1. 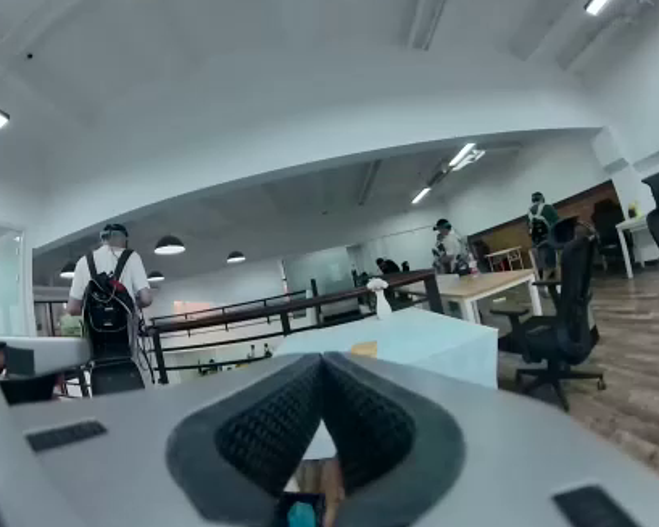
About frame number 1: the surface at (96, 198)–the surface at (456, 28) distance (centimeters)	468
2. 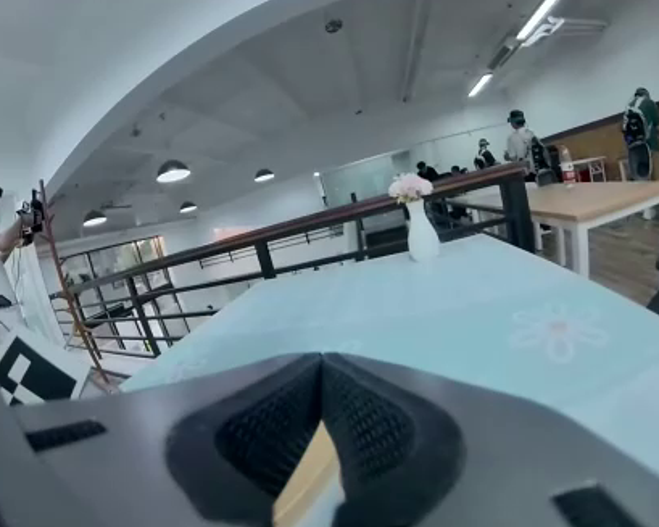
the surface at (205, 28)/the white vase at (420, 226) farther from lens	surface at (205, 28)
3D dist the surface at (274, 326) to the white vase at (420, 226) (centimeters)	54
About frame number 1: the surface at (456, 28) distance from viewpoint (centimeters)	192
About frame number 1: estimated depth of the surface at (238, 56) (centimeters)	209
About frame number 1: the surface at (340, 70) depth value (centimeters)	212
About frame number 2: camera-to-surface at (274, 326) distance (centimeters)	61
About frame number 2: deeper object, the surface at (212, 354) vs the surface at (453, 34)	surface at (453, 34)
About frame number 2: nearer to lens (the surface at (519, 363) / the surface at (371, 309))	surface at (519, 363)
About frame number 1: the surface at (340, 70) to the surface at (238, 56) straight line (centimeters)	123
